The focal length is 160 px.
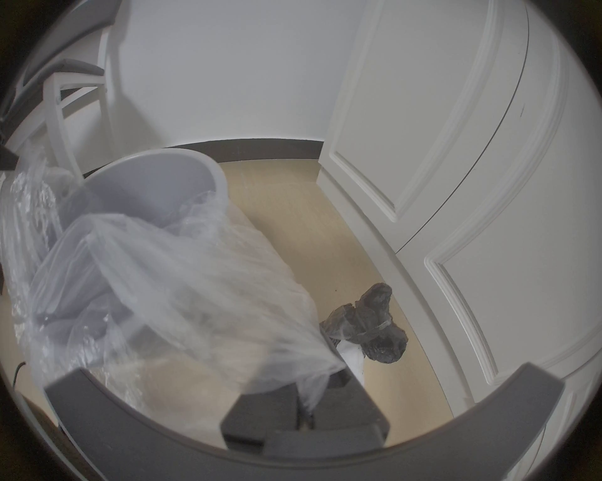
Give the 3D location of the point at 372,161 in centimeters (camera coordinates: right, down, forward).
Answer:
(16.6, -18.4, 33.7)

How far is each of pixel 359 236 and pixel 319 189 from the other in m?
0.244

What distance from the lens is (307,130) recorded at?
624mm

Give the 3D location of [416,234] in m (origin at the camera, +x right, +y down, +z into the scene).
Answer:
(0.226, -0.012, 0.276)

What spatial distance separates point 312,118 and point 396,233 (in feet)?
1.922

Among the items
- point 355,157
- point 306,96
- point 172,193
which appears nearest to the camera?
point 172,193

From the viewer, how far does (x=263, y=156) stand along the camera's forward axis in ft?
2.097

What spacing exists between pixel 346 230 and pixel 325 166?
0.225 metres

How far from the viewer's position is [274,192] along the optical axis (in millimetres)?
521

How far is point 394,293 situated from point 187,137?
0.827 metres

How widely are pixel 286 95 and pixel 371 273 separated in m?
0.671

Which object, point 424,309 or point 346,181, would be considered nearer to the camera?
point 424,309

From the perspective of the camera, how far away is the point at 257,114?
19.51 inches

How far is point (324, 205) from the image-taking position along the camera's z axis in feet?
1.734

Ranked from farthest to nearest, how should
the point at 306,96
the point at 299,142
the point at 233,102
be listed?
the point at 299,142 > the point at 306,96 > the point at 233,102

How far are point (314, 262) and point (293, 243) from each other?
0.072 metres

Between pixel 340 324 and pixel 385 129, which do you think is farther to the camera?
pixel 385 129

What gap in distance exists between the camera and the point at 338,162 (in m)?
0.444

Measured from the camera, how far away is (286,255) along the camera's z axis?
0.379 metres

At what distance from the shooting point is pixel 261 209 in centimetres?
45.8

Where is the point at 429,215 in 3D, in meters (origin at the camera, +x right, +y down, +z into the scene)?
(0.232, -0.045, 0.243)

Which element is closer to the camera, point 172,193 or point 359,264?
point 172,193

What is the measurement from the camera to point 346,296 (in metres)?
0.344
